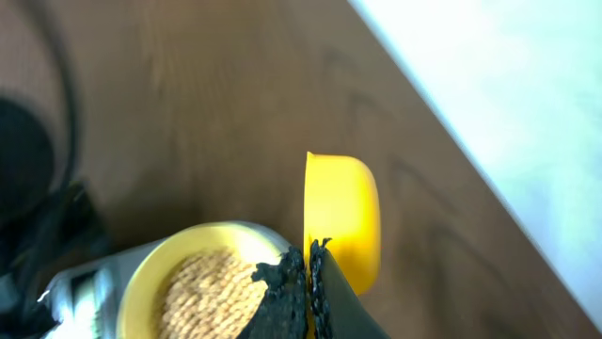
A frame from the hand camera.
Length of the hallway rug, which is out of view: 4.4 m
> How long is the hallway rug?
The hallway rug is 4.4 m long.
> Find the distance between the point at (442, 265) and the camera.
13.0 in
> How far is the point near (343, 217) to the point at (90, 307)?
10.7 in
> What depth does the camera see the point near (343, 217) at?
4.4 in
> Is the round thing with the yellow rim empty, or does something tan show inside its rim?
Something tan and speckled shows inside its rim.
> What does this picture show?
It shows a blurry close-up of dark gripper tips by a yellow object, with a round, yellow-rimmed item beside them and a brown surface behind.
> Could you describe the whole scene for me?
A blurry view looks over a dark brown surface, with a bright, pale area at the upper right. A yellow object stands near the middle by dark gripper tips, and a round, yellow-rimmed item with a tan, speckled inside sits at the bottom. Dark, indistinct shapes run along the left edge.
